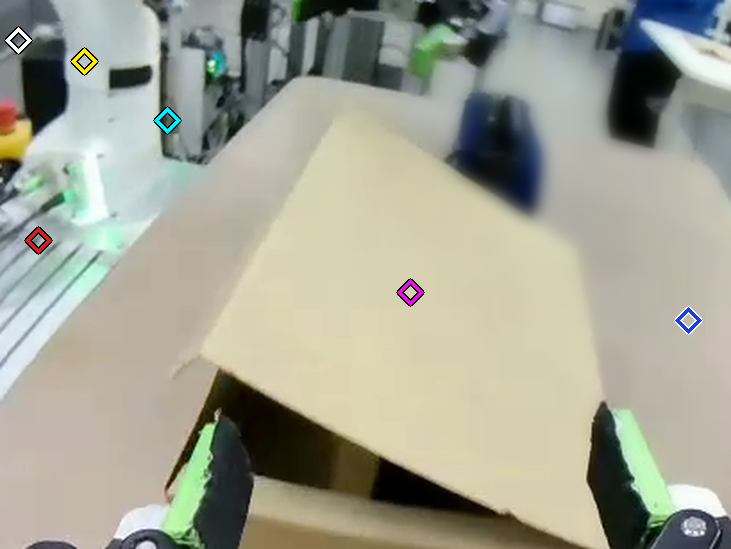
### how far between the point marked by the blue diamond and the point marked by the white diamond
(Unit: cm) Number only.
378.7

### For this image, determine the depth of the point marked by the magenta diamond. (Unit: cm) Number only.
32.4

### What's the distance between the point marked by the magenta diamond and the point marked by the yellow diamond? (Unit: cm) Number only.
51.2

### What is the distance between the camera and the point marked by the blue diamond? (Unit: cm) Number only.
51.2

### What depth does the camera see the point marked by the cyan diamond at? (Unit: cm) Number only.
216.9

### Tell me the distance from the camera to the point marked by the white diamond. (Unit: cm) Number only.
320.9

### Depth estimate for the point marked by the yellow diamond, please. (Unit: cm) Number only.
63.7

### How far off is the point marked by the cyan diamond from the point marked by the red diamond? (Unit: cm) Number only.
157.5

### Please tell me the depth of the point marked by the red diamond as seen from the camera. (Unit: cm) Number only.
70.6

